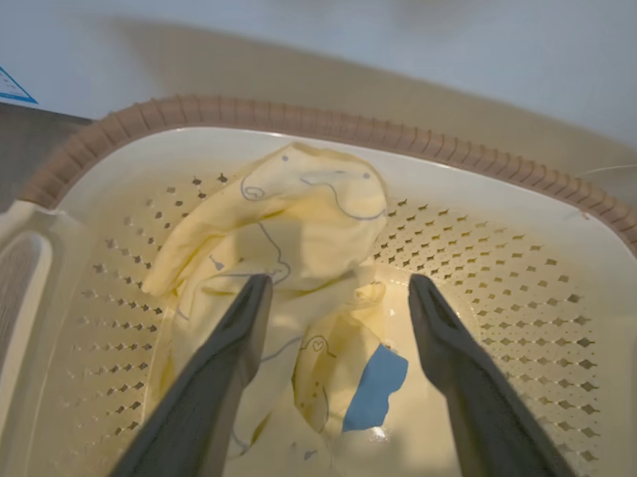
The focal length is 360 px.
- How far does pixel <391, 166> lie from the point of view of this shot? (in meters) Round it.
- around 0.17 meters
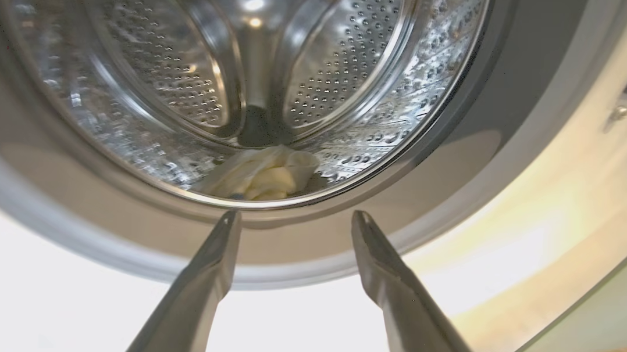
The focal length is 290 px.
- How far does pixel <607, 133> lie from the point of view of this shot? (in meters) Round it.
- around 0.16 meters
